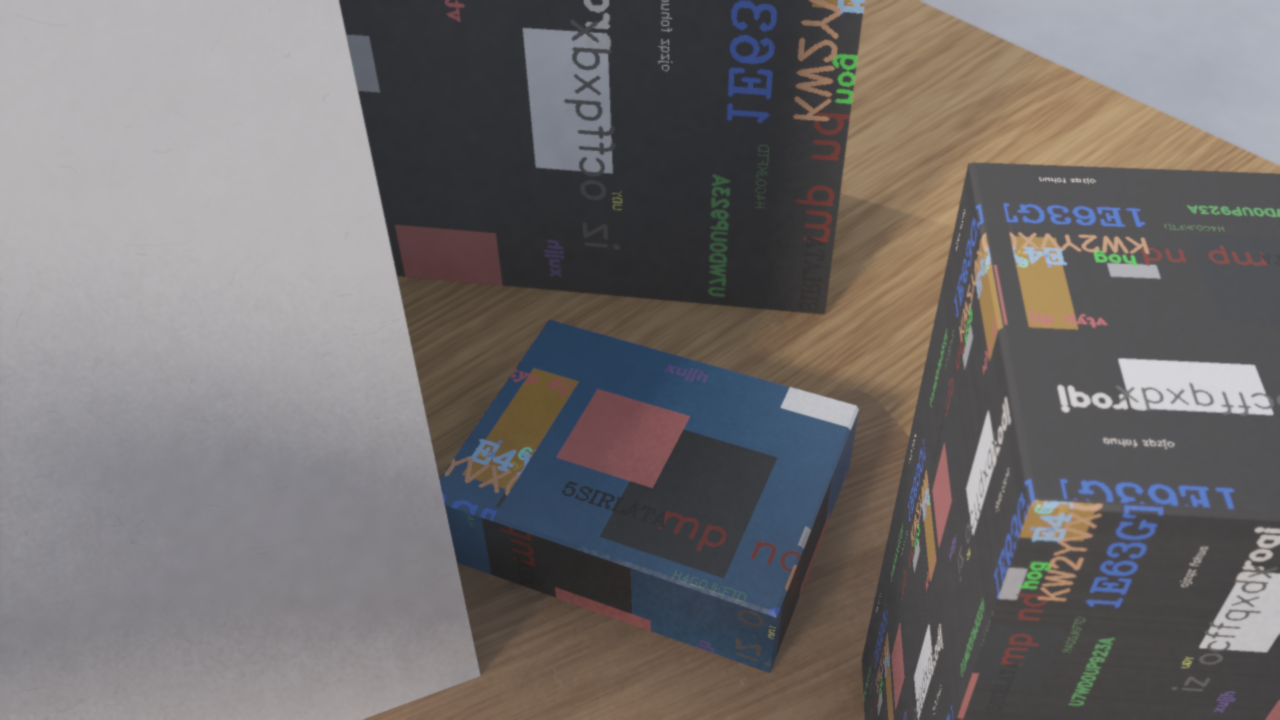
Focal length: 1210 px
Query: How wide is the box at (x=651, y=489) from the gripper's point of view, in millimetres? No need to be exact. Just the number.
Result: 93
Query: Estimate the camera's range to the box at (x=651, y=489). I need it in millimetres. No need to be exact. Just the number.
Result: 299
